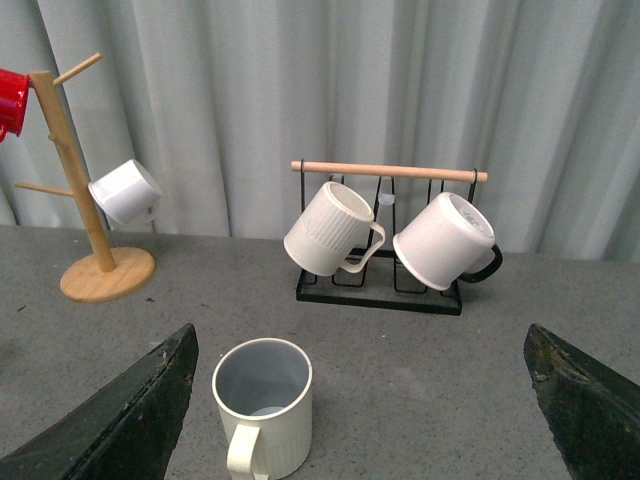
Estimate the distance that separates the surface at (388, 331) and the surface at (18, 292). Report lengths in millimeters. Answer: 527 millimeters
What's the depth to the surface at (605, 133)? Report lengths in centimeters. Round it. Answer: 58 centimeters
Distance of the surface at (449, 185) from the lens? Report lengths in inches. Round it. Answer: 21 inches
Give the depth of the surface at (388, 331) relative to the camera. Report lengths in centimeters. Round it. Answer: 50 centimeters
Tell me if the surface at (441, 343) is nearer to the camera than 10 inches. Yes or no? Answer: No
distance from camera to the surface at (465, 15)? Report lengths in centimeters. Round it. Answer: 52 centimeters
